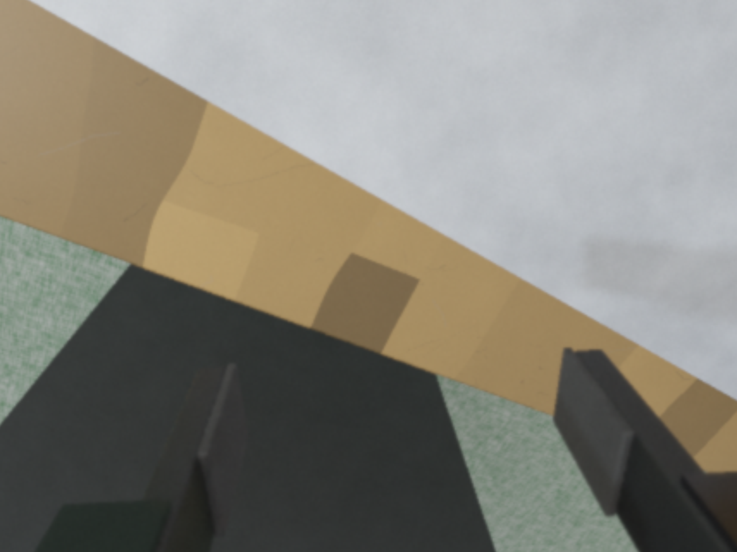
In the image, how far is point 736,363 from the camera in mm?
308

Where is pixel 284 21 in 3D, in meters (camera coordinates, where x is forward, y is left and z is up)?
(0.218, 0.034, 0.102)

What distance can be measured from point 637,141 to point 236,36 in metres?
0.182

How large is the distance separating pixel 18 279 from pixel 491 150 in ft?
3.931

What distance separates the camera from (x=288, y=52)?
0.730 ft

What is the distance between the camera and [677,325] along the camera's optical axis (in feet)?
0.965

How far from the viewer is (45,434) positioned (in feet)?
1.660

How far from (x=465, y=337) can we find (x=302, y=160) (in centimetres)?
12.6

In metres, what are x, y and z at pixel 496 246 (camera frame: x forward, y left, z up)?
(0.266, -0.063, 0.014)

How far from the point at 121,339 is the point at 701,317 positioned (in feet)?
2.071

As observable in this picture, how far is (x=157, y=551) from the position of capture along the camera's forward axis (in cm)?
7.6

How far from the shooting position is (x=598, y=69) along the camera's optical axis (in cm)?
23.6

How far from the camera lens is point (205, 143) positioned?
0.235m

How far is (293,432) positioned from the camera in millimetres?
669

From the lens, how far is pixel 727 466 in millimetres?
343

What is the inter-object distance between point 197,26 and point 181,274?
4.33 inches

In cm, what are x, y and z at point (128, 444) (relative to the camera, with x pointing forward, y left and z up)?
(53.9, 24.7, -17.4)

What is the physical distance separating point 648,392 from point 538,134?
0.560 feet
